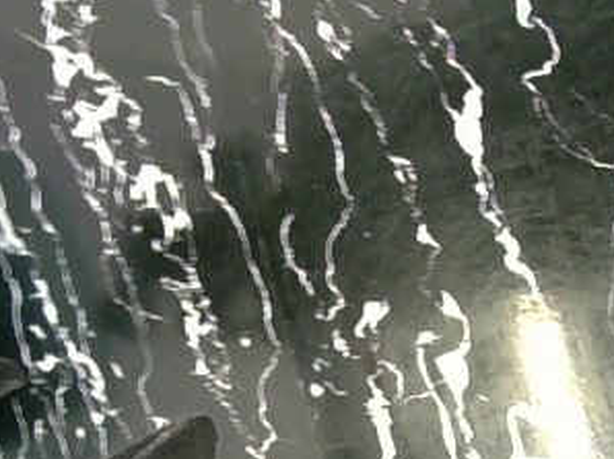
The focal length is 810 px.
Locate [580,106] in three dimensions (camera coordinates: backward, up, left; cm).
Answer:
(-31.6, 5.0, -10.9)

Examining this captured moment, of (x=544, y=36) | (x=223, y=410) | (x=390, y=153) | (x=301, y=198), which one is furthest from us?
(x=223, y=410)

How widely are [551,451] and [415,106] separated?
0.164 m

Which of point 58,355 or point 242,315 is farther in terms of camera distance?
point 58,355

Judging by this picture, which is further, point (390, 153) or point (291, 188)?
point (291, 188)

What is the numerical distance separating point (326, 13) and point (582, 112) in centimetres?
12.9

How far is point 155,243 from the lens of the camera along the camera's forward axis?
1.518ft

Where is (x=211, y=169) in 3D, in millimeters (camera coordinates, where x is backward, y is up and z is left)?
(-433, 29, 47)

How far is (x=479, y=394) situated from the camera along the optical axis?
1.160ft

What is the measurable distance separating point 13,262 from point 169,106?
0.166 meters

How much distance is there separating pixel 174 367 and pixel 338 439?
0.111 metres

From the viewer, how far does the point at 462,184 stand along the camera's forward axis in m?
0.350

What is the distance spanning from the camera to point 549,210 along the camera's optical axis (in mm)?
327

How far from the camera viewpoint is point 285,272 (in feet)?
1.350

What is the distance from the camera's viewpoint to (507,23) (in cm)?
33.2

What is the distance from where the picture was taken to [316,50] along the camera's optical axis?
38.8 cm

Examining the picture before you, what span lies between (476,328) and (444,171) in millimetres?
70

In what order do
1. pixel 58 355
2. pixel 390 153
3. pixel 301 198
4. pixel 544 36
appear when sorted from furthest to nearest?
1. pixel 58 355
2. pixel 301 198
3. pixel 390 153
4. pixel 544 36

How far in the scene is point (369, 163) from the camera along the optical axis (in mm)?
377

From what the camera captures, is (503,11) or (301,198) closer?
(503,11)

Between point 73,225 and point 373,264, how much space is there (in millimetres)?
204

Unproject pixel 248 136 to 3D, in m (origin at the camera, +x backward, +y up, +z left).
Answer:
(-0.417, 0.044, 0.027)

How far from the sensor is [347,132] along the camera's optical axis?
383 millimetres
